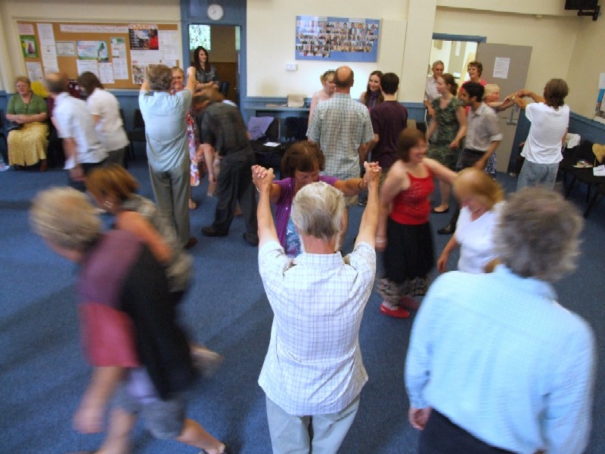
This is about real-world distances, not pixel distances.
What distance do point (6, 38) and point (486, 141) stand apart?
6.75 metres

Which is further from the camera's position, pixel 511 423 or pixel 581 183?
pixel 581 183

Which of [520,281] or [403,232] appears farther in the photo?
[403,232]

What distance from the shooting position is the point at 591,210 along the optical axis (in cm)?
552

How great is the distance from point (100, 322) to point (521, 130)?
743cm

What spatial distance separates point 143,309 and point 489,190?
1.69 metres

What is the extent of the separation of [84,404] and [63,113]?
2995mm

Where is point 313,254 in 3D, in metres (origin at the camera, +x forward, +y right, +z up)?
(1.33, 0.03, -0.08)

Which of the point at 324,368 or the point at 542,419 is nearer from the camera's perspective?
the point at 542,419

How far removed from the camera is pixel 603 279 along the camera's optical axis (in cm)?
396

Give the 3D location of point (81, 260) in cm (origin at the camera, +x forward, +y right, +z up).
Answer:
(137, -66, -10)

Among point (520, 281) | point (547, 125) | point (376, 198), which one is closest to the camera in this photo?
point (520, 281)

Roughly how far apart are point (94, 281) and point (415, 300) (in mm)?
2451

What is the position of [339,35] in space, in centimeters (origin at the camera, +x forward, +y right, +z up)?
(676, 54, 282)

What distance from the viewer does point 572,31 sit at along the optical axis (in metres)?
7.05

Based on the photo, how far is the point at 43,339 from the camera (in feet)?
9.34

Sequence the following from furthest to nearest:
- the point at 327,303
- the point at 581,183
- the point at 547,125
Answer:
the point at 581,183 > the point at 547,125 > the point at 327,303

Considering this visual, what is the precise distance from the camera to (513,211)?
1104mm

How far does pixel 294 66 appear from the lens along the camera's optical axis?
22.4ft

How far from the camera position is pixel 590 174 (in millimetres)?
5629

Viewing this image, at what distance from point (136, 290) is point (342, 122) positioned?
257 cm

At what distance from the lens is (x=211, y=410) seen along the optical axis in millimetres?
2344

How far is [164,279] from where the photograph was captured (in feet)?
4.63
